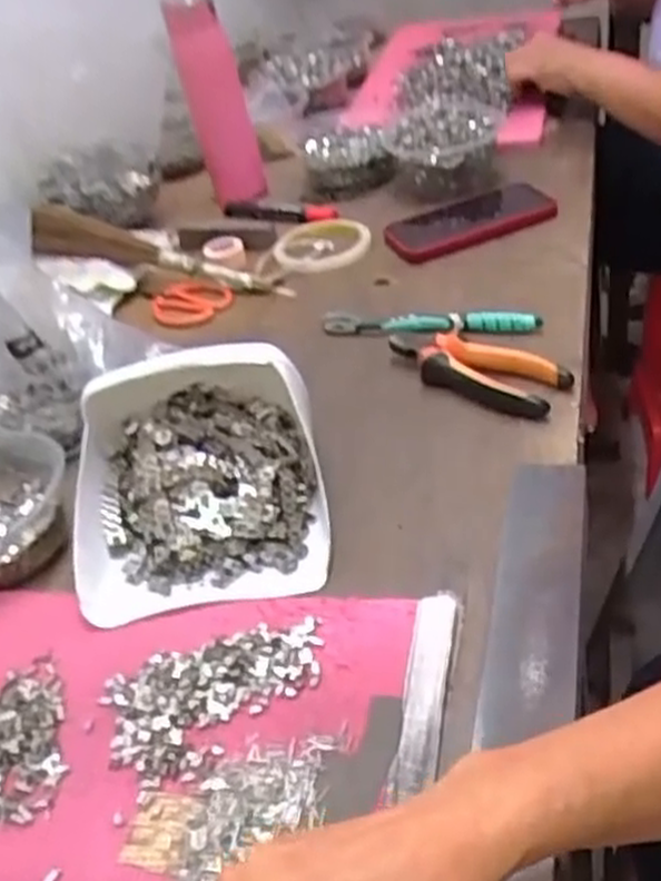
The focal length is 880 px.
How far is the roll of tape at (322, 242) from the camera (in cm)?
89.4
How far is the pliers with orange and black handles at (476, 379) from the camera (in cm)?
68.1
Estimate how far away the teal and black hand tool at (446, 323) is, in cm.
73.7
